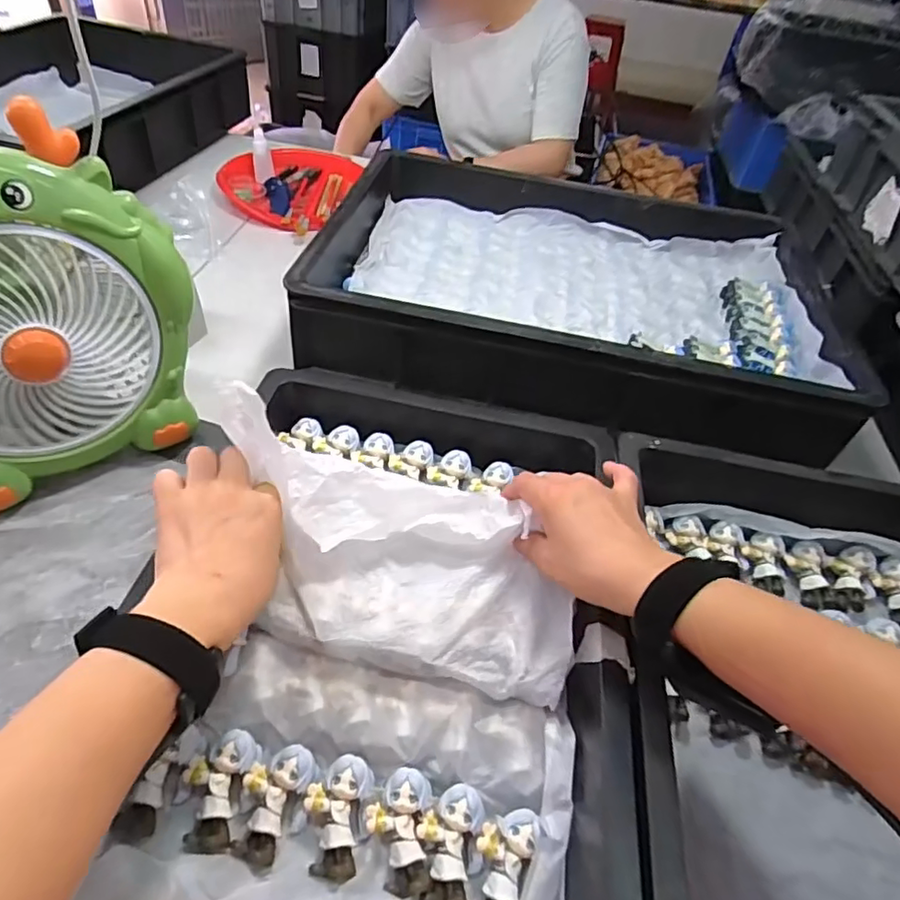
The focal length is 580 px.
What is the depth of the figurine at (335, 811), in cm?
35.0
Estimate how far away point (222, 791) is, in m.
0.340
